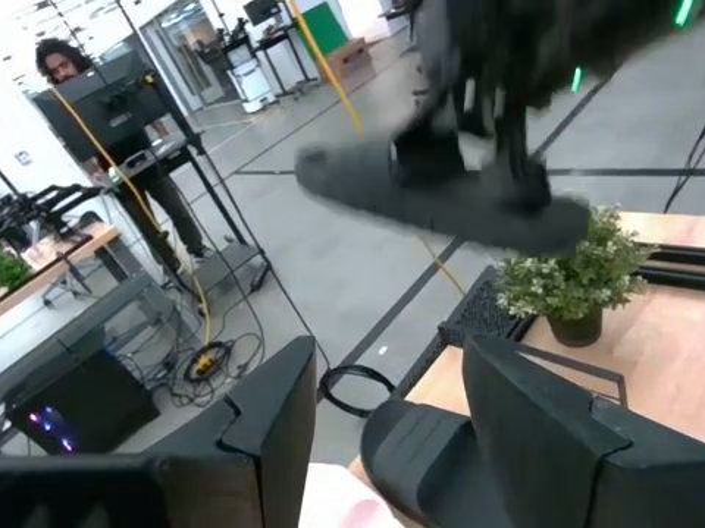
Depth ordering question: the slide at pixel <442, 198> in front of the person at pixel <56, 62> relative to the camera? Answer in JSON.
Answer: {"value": true}
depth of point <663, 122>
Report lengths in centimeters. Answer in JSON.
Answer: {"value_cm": 273.1}
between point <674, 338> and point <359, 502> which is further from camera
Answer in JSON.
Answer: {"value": "point <674, 338>"}
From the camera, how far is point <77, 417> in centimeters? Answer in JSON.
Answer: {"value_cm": 215.5}
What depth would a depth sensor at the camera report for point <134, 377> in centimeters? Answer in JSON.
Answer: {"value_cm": 230.6}
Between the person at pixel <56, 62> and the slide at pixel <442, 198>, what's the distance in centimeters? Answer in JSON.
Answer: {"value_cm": 331.0}
